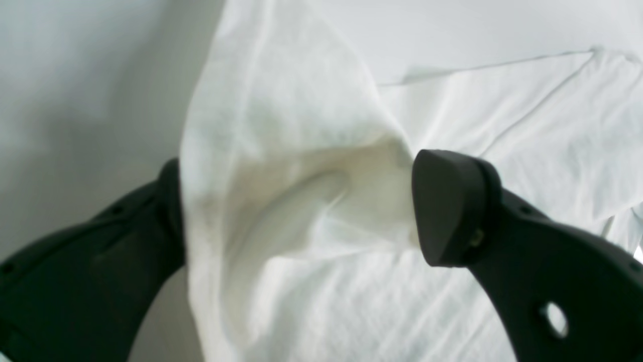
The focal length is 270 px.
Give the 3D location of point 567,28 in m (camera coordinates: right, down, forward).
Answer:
(0.182, -0.117, 0.202)

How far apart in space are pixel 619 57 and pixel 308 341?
331 millimetres

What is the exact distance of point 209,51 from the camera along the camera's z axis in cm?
10.4

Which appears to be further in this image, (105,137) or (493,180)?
(105,137)

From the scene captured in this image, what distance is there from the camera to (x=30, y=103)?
0.300 ft

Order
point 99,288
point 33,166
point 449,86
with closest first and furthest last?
point 99,288, point 33,166, point 449,86

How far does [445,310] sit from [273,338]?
112 mm

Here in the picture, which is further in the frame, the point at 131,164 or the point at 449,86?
the point at 449,86

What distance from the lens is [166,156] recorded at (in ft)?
0.351

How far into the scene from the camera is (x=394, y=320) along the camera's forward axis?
0.497 ft

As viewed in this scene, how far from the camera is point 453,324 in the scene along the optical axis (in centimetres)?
17.2

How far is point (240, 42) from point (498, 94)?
0.163 m

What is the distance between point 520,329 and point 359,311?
0.077 meters

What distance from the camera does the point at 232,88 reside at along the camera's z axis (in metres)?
0.098

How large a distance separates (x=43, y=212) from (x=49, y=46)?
0.191 feet

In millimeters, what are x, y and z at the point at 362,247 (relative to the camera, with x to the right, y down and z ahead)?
(16, 28, 121)

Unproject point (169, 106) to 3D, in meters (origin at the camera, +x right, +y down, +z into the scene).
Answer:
(-0.062, -0.030, 0.107)

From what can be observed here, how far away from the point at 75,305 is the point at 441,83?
17.7cm

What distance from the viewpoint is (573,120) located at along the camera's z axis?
207 mm

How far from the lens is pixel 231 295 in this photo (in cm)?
10.2

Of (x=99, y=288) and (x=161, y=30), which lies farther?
(x=161, y=30)

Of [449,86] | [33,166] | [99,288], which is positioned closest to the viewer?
[99,288]

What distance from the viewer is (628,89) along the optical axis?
0.230m
